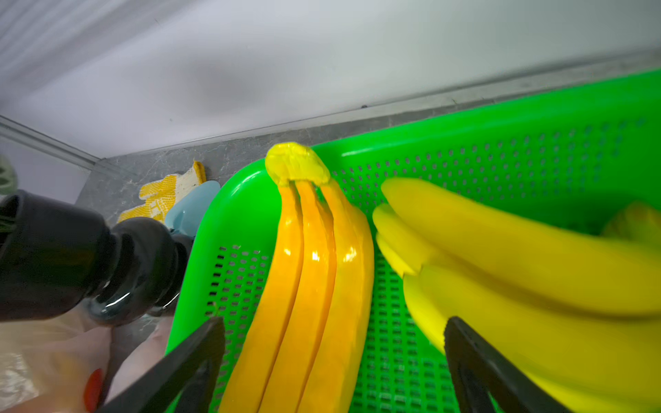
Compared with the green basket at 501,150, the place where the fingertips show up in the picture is lower.
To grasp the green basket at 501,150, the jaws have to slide right.
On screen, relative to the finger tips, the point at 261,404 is lower.
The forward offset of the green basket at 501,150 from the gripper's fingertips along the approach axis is 0.09 m.
